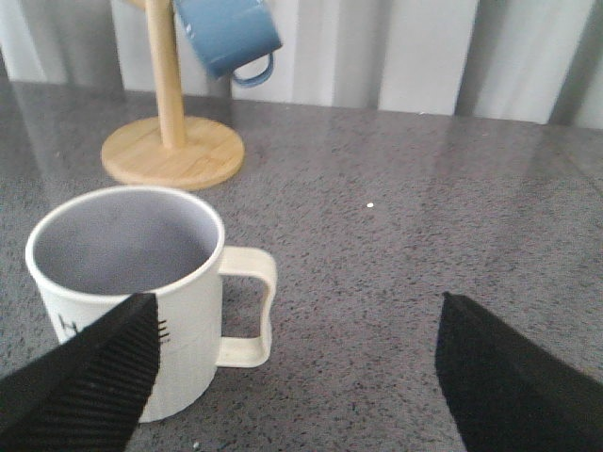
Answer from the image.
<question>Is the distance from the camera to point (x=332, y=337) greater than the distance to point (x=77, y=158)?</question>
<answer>No.</answer>
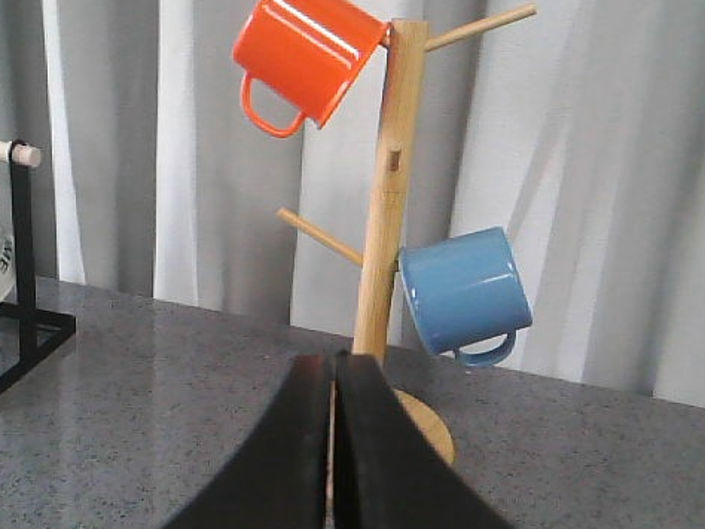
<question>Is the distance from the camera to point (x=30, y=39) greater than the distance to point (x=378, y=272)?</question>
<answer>Yes.</answer>
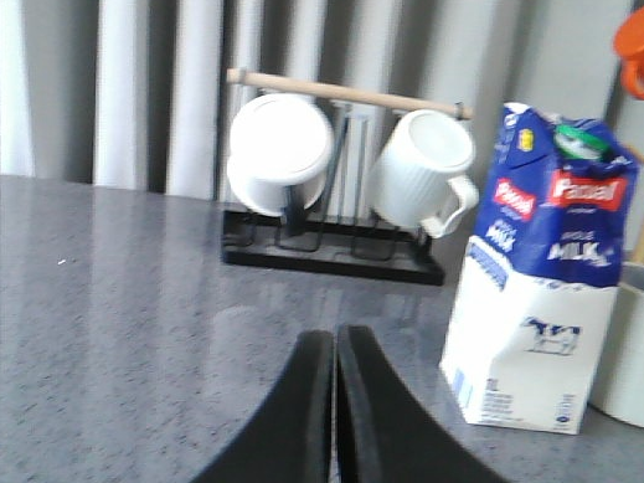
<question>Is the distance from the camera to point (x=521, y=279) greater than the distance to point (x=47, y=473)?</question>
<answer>Yes.</answer>
